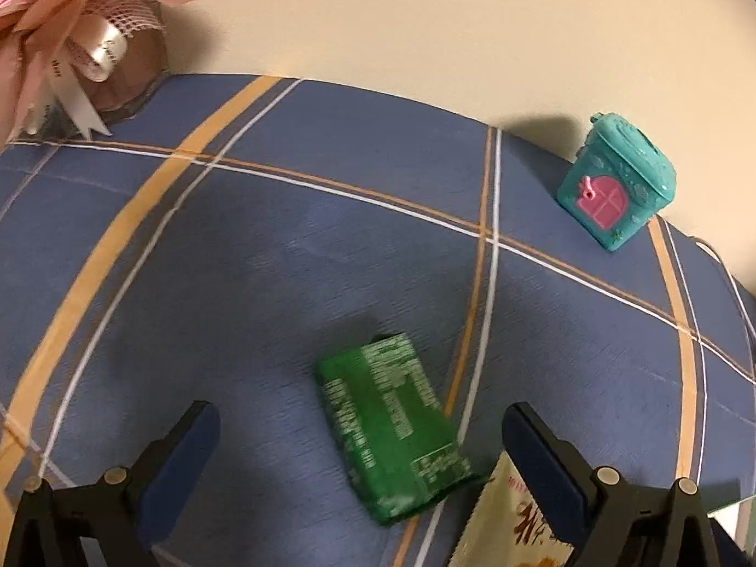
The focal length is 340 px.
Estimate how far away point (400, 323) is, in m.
0.167
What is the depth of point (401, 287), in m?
0.176
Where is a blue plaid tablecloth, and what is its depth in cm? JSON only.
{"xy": [229, 272], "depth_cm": 17.1}
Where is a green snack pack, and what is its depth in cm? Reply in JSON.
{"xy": [393, 425], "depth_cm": 12.3}
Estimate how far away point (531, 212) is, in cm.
21.8
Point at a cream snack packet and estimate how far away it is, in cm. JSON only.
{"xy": [502, 540], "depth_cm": 10.9}
